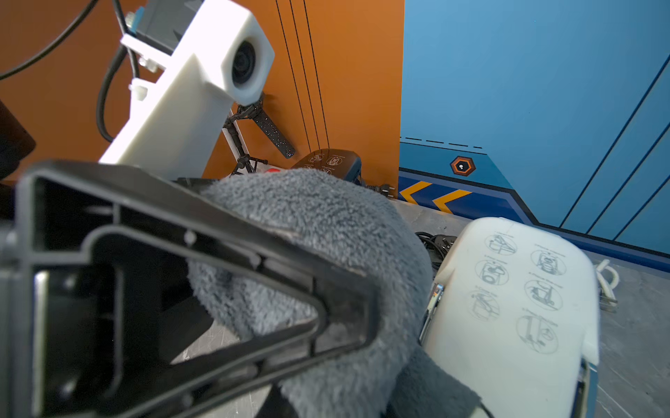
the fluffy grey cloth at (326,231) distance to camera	6.6 cm.
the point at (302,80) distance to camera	58.8 cm.
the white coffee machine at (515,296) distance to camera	18.3 cm.
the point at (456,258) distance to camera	21.6 cm.
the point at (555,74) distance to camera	34.6 cm.
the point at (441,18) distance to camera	37.6 cm.
